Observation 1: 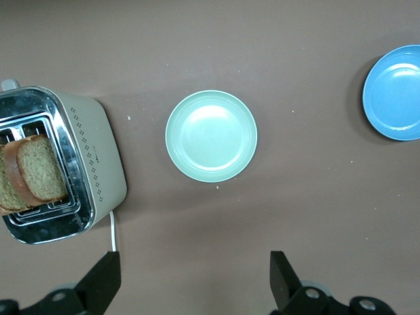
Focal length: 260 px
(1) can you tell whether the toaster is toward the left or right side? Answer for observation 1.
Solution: Left
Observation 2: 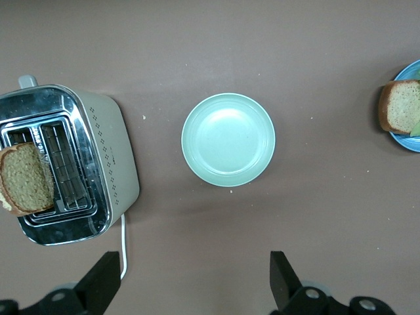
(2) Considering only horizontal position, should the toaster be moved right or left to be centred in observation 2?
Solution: Right
